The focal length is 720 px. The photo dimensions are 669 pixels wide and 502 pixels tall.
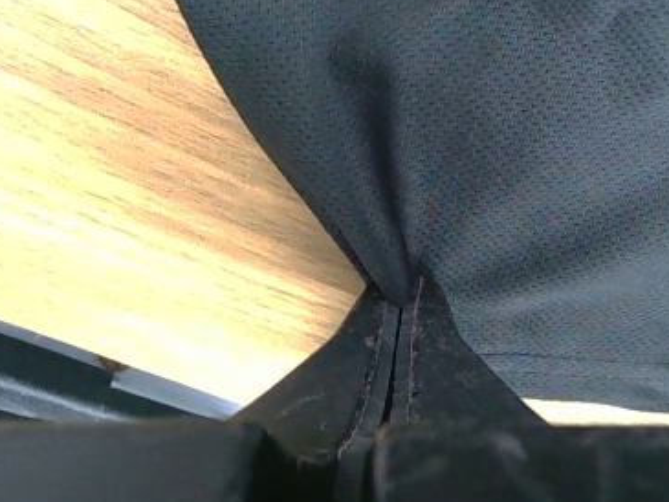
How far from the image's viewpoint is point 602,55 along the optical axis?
0.110 meters

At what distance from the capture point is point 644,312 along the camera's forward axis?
149mm

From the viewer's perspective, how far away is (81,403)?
0.616ft

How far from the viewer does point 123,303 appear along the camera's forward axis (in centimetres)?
16.1

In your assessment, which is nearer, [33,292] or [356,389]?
[356,389]

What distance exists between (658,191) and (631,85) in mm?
23

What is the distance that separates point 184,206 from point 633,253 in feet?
0.287

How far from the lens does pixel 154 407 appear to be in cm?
19.0

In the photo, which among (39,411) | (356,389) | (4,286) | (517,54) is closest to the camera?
(356,389)

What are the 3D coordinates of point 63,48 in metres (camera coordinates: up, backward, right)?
(0.033, -0.120, -0.043)

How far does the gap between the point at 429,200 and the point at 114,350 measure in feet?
0.277

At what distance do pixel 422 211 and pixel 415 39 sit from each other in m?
0.034

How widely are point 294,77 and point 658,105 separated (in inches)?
2.42

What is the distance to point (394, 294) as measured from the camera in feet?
0.436

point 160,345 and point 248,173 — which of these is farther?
point 160,345

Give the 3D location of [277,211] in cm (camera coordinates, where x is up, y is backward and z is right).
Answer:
(0.8, -14.0, -1.1)

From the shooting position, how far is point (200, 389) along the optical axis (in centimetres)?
18.1

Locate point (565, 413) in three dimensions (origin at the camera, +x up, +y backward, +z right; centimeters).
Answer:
(-4.1, -17.8, 5.9)

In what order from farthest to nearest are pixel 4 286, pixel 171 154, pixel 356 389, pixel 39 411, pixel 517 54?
pixel 39 411, pixel 4 286, pixel 171 154, pixel 517 54, pixel 356 389

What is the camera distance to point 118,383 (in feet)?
0.582

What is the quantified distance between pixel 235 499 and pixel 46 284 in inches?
5.22

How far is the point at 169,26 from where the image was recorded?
0.378 feet

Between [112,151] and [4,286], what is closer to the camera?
[112,151]
